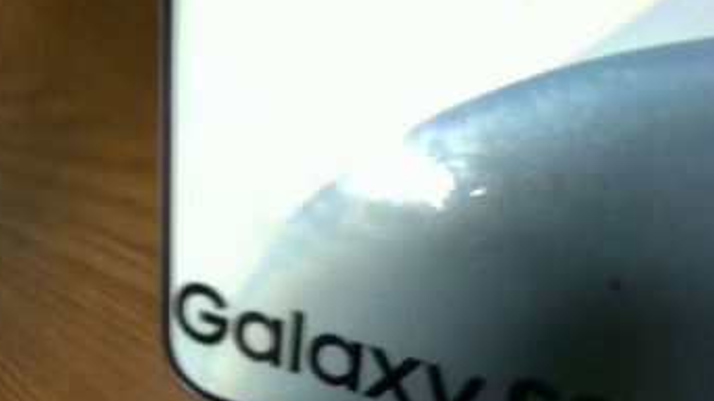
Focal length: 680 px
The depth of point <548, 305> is 0.073 meters.
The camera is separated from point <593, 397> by 0.074 meters.
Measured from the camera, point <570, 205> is 0.071 meters away.
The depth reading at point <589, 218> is 0.070 meters.
